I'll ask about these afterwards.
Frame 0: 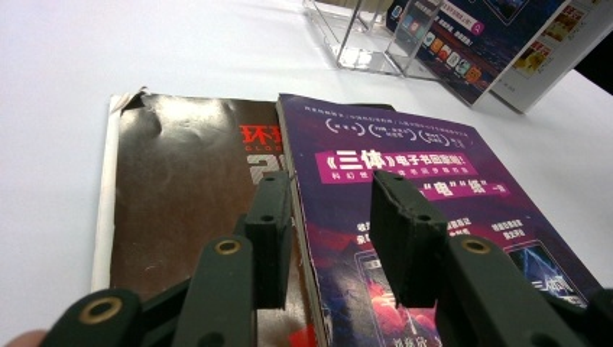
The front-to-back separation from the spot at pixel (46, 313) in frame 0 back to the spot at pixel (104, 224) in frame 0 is 24mm.
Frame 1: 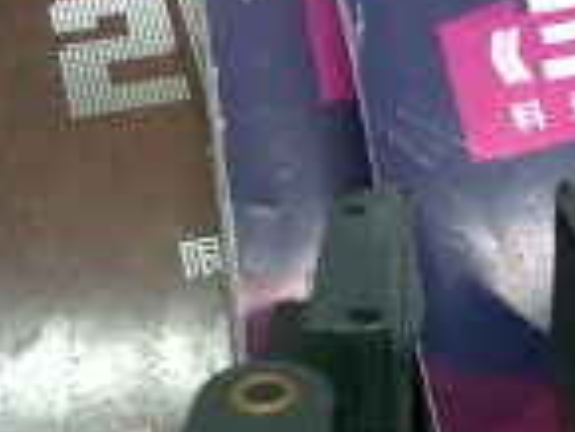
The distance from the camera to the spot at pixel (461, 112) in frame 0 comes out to 318mm.
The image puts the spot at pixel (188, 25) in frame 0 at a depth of 289mm.
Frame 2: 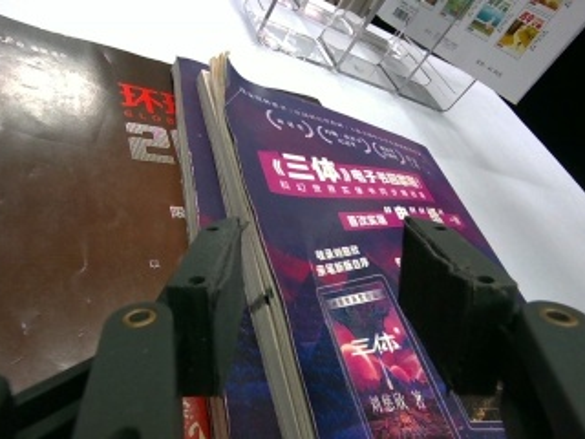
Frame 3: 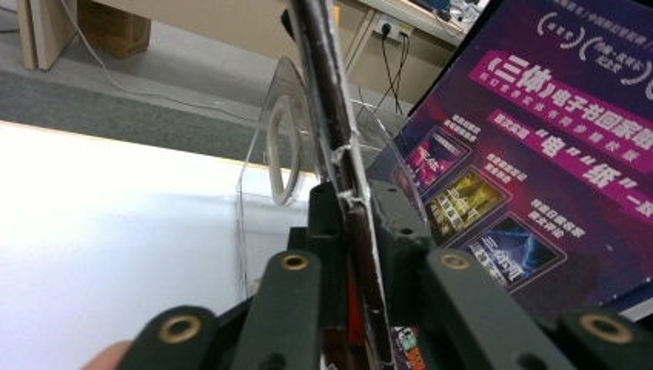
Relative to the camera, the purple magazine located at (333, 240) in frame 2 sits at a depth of 168mm.
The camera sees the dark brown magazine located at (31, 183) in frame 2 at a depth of 130mm.
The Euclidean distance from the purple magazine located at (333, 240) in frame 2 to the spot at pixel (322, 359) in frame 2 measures 56mm.
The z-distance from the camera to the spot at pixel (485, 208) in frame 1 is 110mm.
